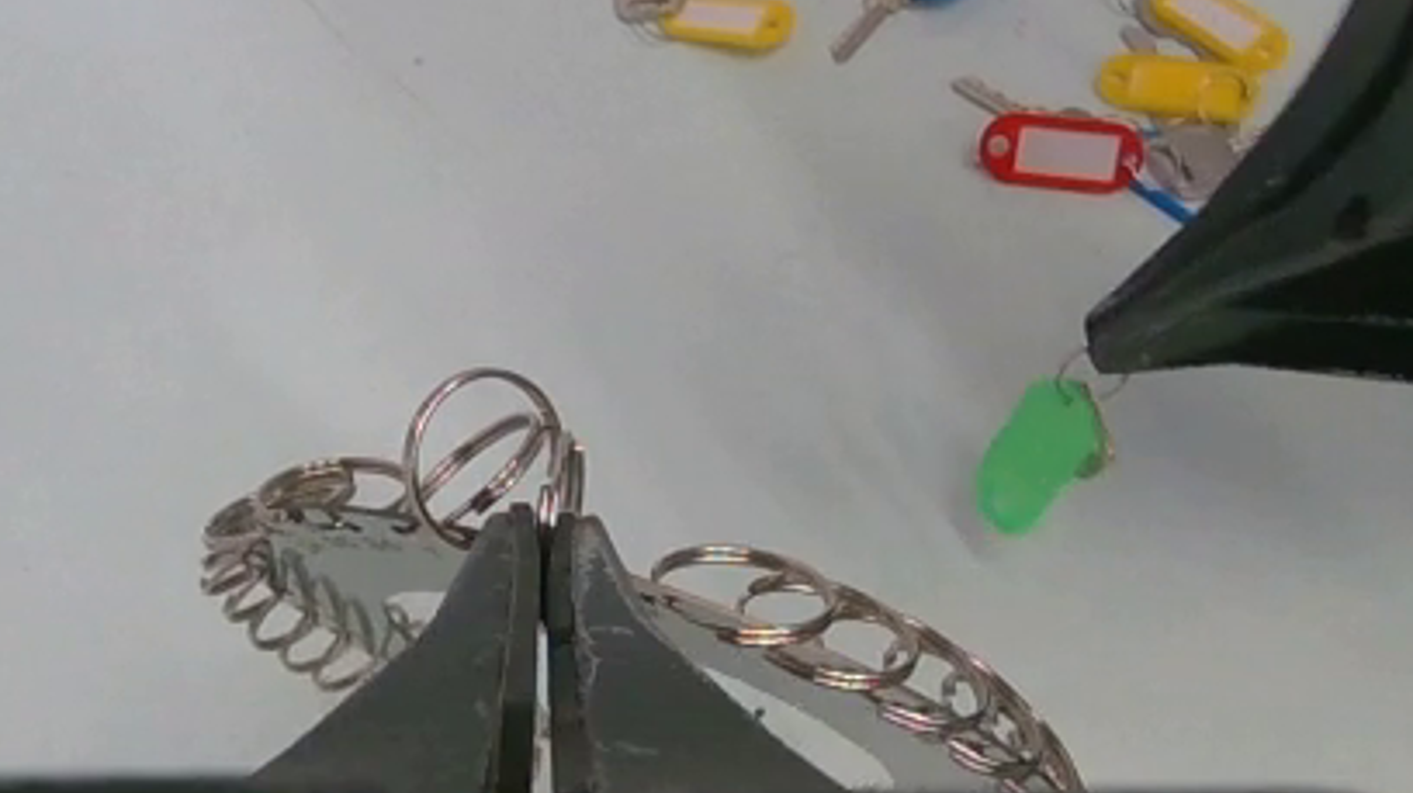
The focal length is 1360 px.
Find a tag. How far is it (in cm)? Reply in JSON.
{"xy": [1033, 455], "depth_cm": 36.8}
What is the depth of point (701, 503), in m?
0.39
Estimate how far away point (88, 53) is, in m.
0.50
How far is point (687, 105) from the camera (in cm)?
45.5
